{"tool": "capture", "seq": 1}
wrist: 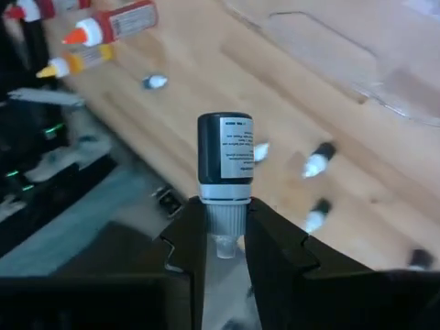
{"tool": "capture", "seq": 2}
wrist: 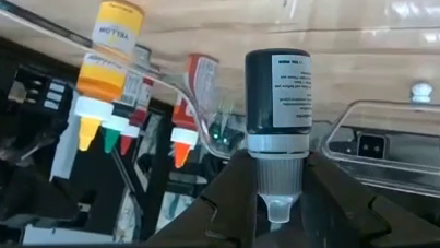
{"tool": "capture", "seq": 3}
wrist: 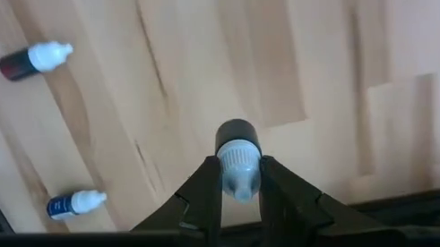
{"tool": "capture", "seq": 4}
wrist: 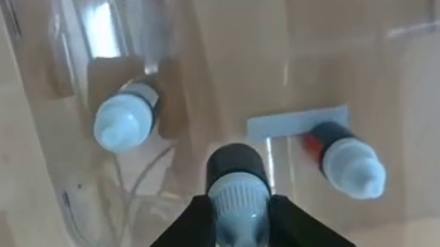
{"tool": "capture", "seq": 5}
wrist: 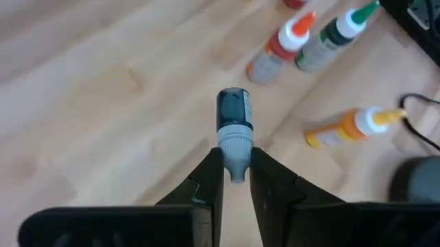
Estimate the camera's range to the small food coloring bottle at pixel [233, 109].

The small food coloring bottle at pixel [233, 109] sits about 11.2 centimeters away.

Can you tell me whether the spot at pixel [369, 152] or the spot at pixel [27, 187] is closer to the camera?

I'd say the spot at pixel [27, 187].

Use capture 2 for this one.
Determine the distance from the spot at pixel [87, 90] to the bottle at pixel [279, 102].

Roughly 21.8 centimeters in a straight line.

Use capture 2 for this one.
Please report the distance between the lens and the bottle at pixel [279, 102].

9.4 centimeters from the camera.

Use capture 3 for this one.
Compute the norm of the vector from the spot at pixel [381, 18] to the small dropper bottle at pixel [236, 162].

Approximately 15.1 centimeters.

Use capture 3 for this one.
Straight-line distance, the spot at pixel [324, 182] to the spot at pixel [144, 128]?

Best guess: 14.8 centimeters.

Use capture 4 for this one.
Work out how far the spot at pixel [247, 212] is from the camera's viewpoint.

The depth is 10.0 centimeters.

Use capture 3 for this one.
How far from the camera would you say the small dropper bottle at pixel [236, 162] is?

It's 10.2 centimeters away.

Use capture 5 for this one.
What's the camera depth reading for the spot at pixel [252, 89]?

It's roughly 29.9 centimeters from the lens.

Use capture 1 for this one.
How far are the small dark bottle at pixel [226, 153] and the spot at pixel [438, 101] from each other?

21.9 centimeters or so.

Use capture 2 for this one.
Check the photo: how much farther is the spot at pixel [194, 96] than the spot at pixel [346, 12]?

It's 15.4 centimeters deeper.

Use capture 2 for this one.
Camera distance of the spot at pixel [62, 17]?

About 36.3 centimeters.

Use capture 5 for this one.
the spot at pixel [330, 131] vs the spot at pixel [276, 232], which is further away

The spot at pixel [330, 131] is the more distant one.

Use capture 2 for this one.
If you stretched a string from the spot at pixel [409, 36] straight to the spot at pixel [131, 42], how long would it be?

I get 21.0 centimeters.

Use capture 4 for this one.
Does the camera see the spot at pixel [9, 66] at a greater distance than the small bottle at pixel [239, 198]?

yes

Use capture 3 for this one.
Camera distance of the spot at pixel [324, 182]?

It's roughly 23.2 centimeters from the lens.

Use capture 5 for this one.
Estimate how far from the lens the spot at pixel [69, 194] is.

Its depth is about 22.1 centimeters.

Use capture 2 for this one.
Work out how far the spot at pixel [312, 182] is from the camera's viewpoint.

Depth: 8.5 centimeters.

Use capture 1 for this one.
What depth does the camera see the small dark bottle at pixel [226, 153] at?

Looks like 9.4 centimeters.

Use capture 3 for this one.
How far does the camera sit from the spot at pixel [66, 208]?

Around 23.4 centimeters.

